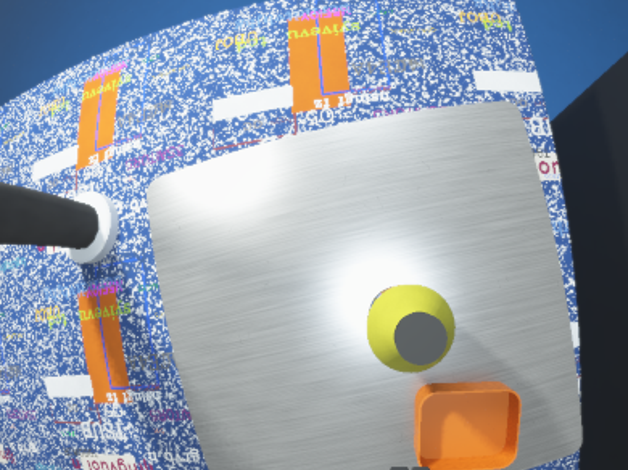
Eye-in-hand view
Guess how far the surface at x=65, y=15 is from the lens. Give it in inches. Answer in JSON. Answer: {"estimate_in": 64.6}
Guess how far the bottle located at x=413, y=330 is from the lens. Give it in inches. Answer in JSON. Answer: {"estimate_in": 8.3}
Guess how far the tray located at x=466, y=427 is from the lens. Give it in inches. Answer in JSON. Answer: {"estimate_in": 14.5}
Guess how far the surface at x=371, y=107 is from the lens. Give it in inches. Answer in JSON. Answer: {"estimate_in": 17.2}
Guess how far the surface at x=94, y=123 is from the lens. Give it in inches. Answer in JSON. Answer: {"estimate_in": 19.5}
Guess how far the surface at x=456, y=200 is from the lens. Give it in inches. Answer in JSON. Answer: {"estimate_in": 16.0}
